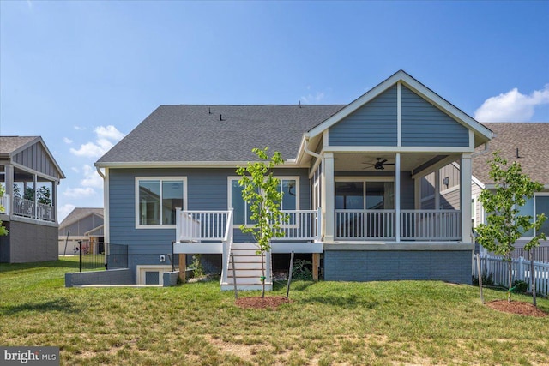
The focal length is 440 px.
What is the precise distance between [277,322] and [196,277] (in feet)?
18.0

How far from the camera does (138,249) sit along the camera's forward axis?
14609mm

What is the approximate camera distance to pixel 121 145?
51.1ft

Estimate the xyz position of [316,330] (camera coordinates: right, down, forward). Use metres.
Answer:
(0.66, 2.33, 7.01)

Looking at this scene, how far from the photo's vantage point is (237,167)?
47.9ft

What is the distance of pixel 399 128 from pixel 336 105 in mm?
7802

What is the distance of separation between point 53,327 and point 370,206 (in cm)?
1114

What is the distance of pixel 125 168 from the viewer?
14.8 meters

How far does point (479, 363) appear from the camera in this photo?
227 inches

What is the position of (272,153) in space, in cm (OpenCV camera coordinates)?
(-7, -101, 1543)

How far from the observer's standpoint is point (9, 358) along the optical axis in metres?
5.82

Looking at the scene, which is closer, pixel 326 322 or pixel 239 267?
pixel 326 322

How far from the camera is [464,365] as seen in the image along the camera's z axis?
563 cm

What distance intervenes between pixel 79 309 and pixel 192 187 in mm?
7180

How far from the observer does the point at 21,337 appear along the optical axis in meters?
6.48

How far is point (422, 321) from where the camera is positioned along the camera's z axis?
7633 mm

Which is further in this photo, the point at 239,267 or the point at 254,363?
the point at 239,267

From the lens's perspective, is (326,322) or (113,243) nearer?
(326,322)

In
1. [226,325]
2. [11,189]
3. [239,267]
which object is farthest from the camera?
[11,189]

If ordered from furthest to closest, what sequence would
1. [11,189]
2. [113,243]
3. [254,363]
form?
[11,189] → [113,243] → [254,363]

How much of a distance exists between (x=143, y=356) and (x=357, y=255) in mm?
6833

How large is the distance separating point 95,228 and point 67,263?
30735mm

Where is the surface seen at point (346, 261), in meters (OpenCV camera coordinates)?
(1.87, 2.01, 11.44)
